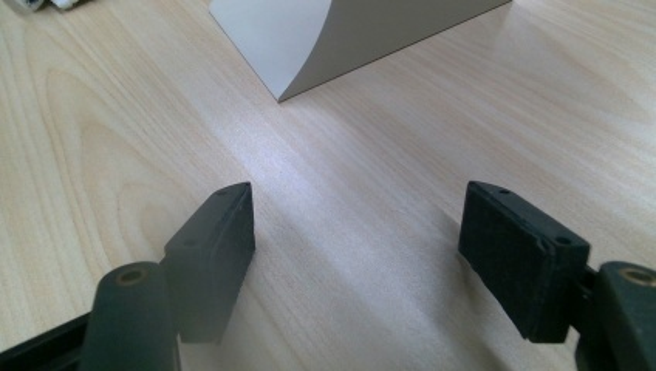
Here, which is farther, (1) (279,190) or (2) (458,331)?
(1) (279,190)

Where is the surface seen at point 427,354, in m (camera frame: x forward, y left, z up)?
(0.091, -0.027, -0.046)

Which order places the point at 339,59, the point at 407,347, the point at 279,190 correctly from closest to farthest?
the point at 407,347
the point at 279,190
the point at 339,59

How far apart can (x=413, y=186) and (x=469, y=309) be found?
4.3 cm

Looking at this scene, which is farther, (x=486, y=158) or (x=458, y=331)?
(x=486, y=158)

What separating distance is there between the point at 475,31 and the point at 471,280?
0.121m

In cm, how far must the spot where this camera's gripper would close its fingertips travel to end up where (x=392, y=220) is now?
1.4

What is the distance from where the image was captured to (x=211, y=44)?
0.157m

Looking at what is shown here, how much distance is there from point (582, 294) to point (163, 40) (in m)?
0.182

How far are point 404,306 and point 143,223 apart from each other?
3.47 inches

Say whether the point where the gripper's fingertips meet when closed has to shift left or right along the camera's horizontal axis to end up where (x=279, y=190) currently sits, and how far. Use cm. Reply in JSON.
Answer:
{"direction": "left", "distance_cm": 2.6}

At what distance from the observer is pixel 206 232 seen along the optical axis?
6.8 cm

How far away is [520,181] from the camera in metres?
0.118

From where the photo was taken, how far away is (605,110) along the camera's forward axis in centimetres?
13.4

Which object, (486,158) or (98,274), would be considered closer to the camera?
(98,274)

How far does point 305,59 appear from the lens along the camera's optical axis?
129 millimetres

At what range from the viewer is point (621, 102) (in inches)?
5.37

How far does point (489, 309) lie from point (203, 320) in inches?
3.08

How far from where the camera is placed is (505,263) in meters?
0.074

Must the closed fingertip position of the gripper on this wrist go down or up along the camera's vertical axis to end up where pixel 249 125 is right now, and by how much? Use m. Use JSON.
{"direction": "up", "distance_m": 0.030}

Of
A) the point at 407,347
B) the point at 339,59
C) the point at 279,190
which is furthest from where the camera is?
the point at 339,59

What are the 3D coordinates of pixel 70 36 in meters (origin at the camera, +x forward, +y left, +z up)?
(0.162, 0.125, 0.072)

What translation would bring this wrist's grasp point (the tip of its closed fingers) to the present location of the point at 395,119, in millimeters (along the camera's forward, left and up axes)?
(21, -18, 32)

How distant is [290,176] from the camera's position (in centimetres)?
12.0

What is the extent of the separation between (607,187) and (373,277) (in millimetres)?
89

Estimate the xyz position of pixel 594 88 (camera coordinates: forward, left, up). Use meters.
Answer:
(0.141, -0.113, 0.041)

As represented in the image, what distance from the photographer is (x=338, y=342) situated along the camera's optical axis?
9.3 cm
